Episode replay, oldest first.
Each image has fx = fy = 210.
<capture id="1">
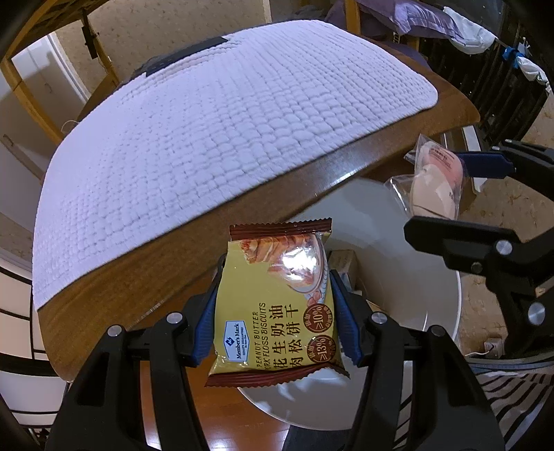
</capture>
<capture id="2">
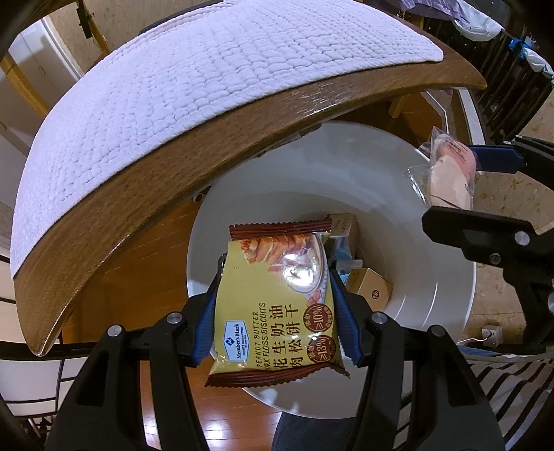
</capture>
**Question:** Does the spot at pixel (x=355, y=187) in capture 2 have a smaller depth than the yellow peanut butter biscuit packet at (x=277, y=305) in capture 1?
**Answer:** No

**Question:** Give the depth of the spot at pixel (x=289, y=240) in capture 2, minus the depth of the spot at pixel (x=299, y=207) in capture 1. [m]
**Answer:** -0.030

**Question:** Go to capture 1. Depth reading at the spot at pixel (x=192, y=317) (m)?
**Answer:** 0.077

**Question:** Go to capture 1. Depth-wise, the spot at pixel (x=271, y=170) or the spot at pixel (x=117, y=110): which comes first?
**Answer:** spot at pixel (x=271, y=170)

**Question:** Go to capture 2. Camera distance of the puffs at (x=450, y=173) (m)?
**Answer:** 0.076

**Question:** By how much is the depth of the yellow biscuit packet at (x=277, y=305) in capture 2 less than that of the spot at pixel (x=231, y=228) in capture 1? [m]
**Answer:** 0.026

